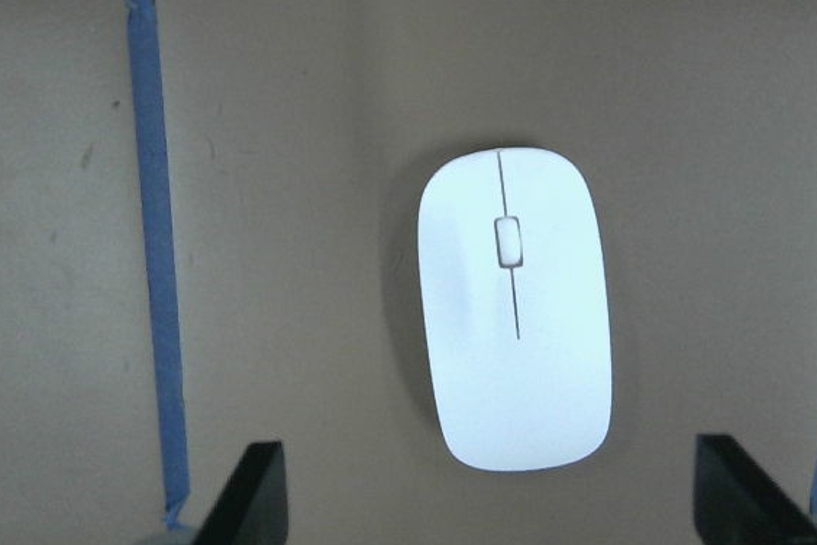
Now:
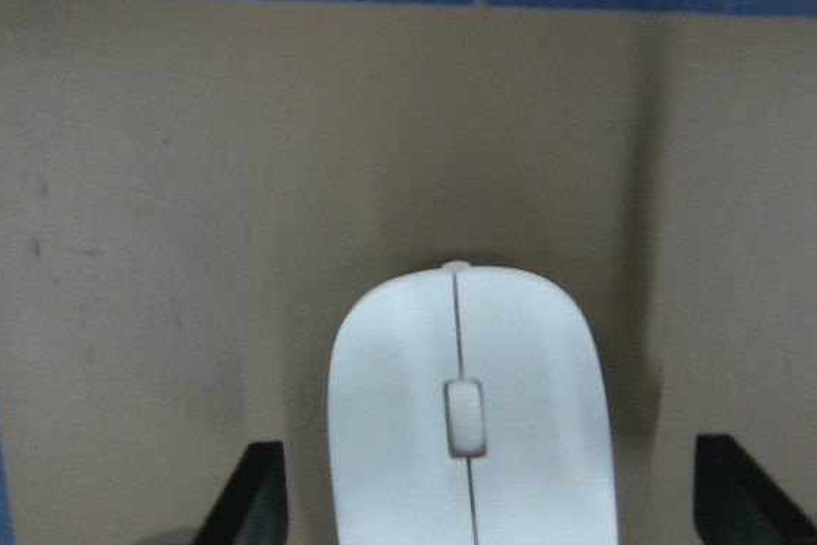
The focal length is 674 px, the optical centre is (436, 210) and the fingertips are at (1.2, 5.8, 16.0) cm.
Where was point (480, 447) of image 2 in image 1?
[518, 260]
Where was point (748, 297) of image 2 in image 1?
[689, 168]
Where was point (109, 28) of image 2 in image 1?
out of view
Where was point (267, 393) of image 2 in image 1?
[369, 246]
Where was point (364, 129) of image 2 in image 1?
[437, 61]
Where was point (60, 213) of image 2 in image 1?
[229, 126]
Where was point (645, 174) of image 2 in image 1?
[619, 86]
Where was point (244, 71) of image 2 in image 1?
[357, 25]
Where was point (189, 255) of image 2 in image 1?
[317, 150]
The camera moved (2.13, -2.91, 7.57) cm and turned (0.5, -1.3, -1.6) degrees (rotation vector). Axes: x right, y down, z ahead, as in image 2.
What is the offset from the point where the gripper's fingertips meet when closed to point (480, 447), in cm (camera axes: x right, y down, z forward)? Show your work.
Match in image 1: (518, 260)
Lens distortion: small
With the camera's turn undone = (518, 260) rotated by (-0.5, 1.3, 1.6) degrees = (532, 269)
Shift in y = 269 - 447 = -178 px
Pixels from centre = 269 - 210 = 59 px
Depth = (focal length * move down - pixels from centre * move ahead) / shift = (674 * (-2.91) - 59 * 7.57) / (-178) = (-1961.34 - 446.63) / (-178) = -2407.97 / (-178) = 13.5 cm
Right of the camera = (x - centre x) * depth / focal length = (480 - 436) * 13.5 / 674 = 0.9 cm
Down from the camera = (y - centre y) * depth / focal length = (447 - 210) * 13.5 / 674 = 4.7 cm
Offset = (right, down, depth) - fingertips = (0.9, 4.7, 13.5) - (1.2, 5.8, 16.0) = (-0.3, -1.1, -2.5) cm
If I closed now, would that point be between the fingertips? maybe
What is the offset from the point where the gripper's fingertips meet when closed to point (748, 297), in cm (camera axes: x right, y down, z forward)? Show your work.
Match in image 1: (689, 168)
Lens distortion: small
With the camera's turn undone = (689, 168) rotated by (-0.5, 1.3, 1.6) degrees = (707, 181)
Shift in y = 181 - 297 = -116 px
Pixels from centre = 181 - 210 = -29 px
Depth = (focal length * move down - pixels from centre * move ahead) / shift = (674 * (-2.91) - (-29) * 7.57) / (-116) = (-1961.34 - (-219.53)) / (-116) = -1741.81 / (-116) = 15.0 cm
Right of the camera = (x - centre x) * depth / focal length = (748 - 436) * 15.0 / 674 = 6.9 cm
Down from the camera = (y - centre y) * depth / focal length = (297 - 210) * 15.0 / 674 = 1.9 cm
Offset = (right, down, depth) - fingertips = (6.9, 1.9, 15.0) - (1.2, 5.8, 16.0) = (5.7, -3.9, -1.0) cm
If I closed now, would that point be between the fingertips? no
